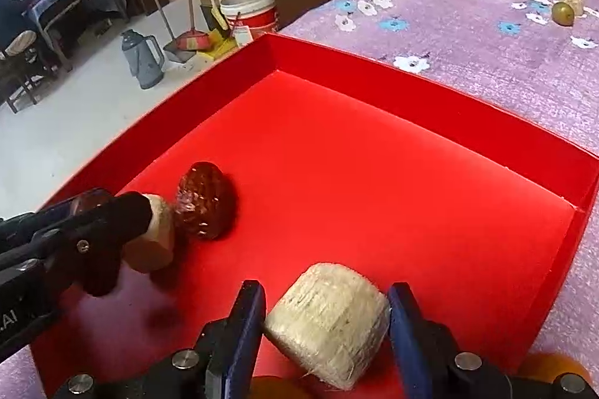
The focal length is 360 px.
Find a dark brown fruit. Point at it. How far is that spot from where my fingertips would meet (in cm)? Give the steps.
Where the fingertips would meet: pixel (325, 297), depth ≈ 12.9 cm
Dark brown fruit: pixel (205, 206), depth ≈ 16.6 cm
Forward = object depth - fingertip depth = 16.6 - 12.9 = 3.7 cm
Right of the fingertips ≈ -5.7 cm
Down from the fingertips ≈ -3.2 cm
Total distance = √(forward² + right² + down²) = √(3.7² + (-5.7)² + (-3.2)²) = 7.5 cm
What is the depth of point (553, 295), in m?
0.099
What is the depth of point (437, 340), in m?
0.085
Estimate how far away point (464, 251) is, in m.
0.150
